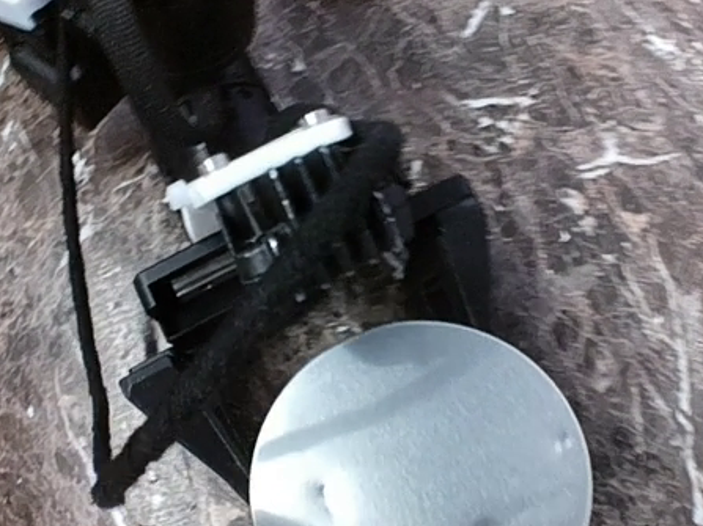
From the camera's point of view, is point (667, 132) or point (80, 416) farther away?
Point (667, 132)
If you measured straight from point (80, 416) to point (582, 275) with a ruler, what would you get? Give it in millimeters.
245 mm
What's the camera depth reading for point (44, 71)? Give it in millimeters.
193 mm
hey which is further back, point (582, 322) or point (533, 102)
Point (533, 102)
please estimate depth for point (27, 267)
Give it in millimeters.
249 mm
How far is point (44, 71) from point (533, 102)? Give it in millimeters.
247 mm
